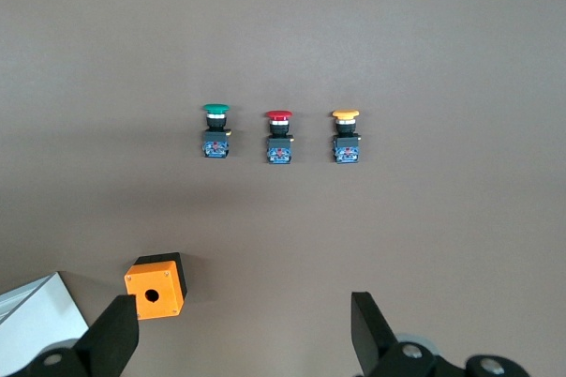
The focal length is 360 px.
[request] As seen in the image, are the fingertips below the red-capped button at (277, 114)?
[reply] Yes.
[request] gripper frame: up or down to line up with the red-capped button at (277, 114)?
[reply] It's up in the gripper's frame.
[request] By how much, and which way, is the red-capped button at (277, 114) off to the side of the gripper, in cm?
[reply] About 2.8 cm to the right.
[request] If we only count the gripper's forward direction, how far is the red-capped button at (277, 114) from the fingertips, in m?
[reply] About 0.379 m, forward only.
